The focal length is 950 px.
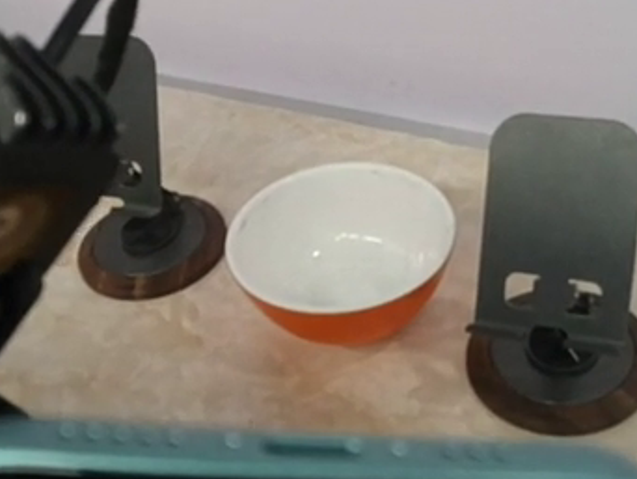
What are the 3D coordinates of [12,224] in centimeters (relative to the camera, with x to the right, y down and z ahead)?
(-4.6, -0.2, 13.8)

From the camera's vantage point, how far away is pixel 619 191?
39.6 centimetres

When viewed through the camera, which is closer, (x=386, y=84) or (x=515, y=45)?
(x=515, y=45)

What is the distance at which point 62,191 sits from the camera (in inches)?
5.56

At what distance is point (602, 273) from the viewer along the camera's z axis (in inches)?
15.88

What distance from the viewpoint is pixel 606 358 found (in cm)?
45.3

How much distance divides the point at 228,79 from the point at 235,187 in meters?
0.165

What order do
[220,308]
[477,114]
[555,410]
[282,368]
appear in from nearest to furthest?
[555,410], [282,368], [220,308], [477,114]

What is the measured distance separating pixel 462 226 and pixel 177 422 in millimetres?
205

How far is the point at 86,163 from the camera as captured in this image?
140mm

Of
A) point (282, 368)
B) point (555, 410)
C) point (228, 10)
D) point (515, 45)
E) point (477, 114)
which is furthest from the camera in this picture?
point (228, 10)

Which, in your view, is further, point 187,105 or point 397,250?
point 187,105

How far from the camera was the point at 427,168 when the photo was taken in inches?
23.93

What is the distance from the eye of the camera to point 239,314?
1.728ft

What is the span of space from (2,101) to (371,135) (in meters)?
0.530

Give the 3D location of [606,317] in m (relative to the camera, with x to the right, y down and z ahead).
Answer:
(0.125, 0.034, 0.405)

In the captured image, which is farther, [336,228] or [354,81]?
[354,81]

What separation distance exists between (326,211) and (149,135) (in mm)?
106

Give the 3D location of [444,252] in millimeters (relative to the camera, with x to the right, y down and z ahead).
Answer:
(62, 6, 465)

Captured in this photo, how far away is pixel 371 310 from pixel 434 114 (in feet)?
0.875

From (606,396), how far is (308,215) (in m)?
0.187

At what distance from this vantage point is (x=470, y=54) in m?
0.624

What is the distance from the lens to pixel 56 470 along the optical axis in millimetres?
70
